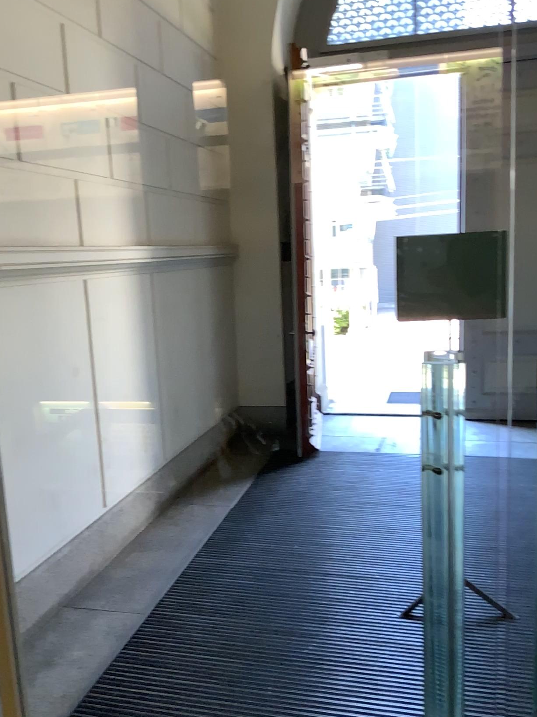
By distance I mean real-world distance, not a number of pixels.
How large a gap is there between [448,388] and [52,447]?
2.59 m

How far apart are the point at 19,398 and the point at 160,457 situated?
170 cm

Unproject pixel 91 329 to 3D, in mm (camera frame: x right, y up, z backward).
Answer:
(-1003, 165, -3932)

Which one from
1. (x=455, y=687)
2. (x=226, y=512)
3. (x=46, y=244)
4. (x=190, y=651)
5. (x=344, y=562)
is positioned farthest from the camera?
(x=226, y=512)

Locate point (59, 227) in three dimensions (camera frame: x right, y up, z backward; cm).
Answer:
(-110, 68, -362)

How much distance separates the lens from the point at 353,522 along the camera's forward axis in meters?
4.53

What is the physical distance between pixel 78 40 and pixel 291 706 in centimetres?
348

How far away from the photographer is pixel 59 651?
124 inches

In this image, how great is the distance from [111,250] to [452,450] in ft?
10.1

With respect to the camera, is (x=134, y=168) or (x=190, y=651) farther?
(x=134, y=168)

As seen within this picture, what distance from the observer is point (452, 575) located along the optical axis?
5.31ft

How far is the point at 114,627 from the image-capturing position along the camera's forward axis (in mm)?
3318

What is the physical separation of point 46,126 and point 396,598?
9.72 feet

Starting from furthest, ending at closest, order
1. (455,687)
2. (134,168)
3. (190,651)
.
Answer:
1. (134,168)
2. (190,651)
3. (455,687)

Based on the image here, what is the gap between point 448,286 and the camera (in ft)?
11.0

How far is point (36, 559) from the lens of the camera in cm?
347

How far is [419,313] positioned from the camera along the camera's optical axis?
3.34 m

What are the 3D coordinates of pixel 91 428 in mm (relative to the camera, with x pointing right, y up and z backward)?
(-1012, -397, -3963)

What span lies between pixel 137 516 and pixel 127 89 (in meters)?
2.68

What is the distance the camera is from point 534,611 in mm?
3255

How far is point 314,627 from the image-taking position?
10.8ft

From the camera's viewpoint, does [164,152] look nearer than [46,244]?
No

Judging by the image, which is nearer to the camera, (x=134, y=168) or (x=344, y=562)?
(x=344, y=562)
